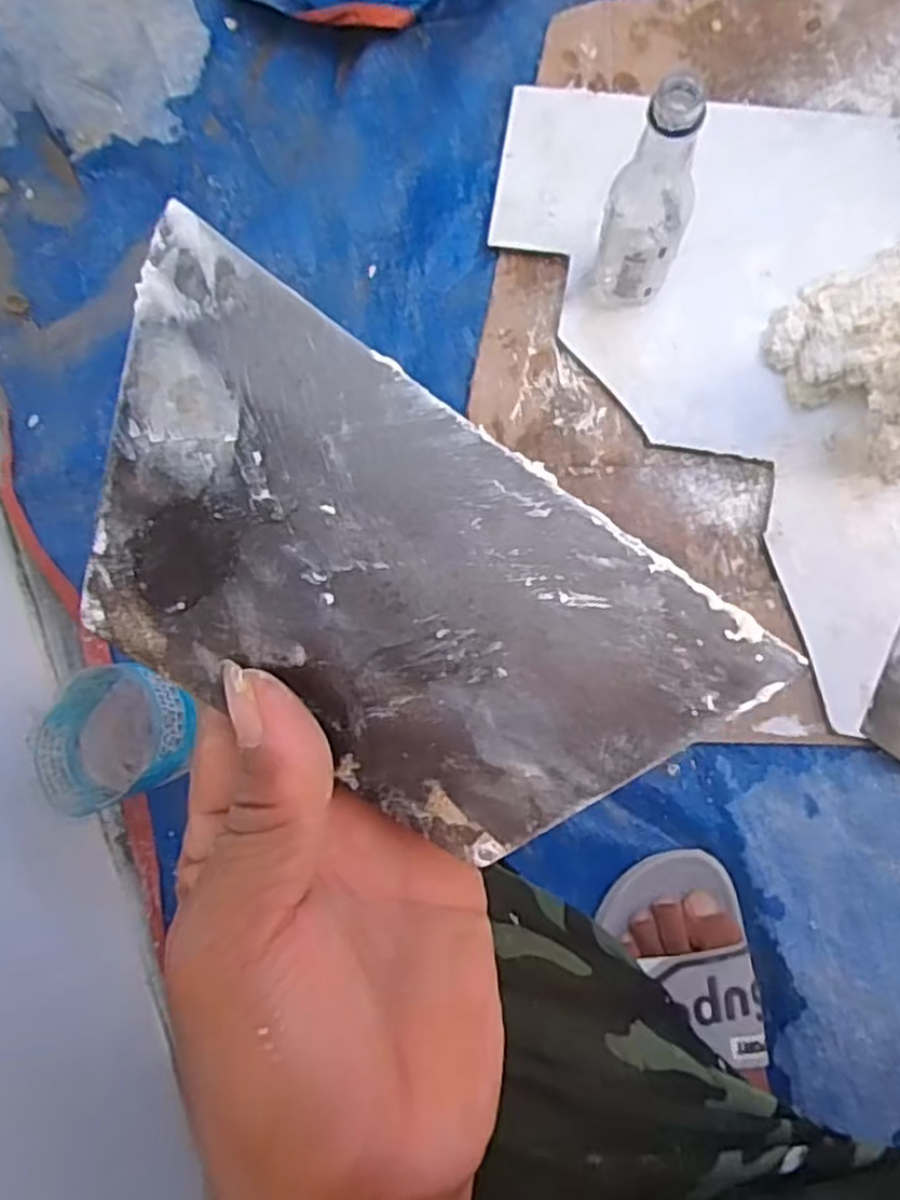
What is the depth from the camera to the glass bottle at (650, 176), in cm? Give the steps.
Edges: (696, 77), (610, 306)
True size across the line of sight ≈ 16.2 cm
Size in pixels = sqrt((696 - 610)^2 + (306 - 77)^2) = 245 px
Focal length ≈ 770 px
Distance from the camera = focal length * true size / size in pixels = 770 * 16.2 / 245 = 50.9 cm
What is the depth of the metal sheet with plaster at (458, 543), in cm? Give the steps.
Edges: (160, 215), (800, 675)
True size across the line of sight ≈ 16.6 cm
Size in pixels = sqrt((800 - 160)^2 + (675 - 215)^2) = 788 px
Distance from the camera = focal length * true size / size in pixels = 770 * 16.6 / 788 = 16.2 cm
